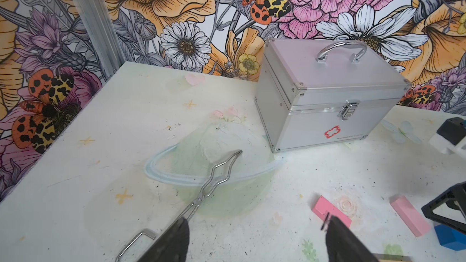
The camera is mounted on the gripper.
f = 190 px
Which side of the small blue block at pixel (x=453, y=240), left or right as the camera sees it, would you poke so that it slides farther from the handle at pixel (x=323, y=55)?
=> left
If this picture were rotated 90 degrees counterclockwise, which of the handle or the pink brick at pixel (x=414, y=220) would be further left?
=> the handle
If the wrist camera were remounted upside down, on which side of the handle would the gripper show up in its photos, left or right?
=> right
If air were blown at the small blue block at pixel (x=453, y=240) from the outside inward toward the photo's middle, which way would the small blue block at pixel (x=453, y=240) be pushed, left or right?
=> left
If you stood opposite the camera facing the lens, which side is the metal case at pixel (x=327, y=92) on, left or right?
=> left
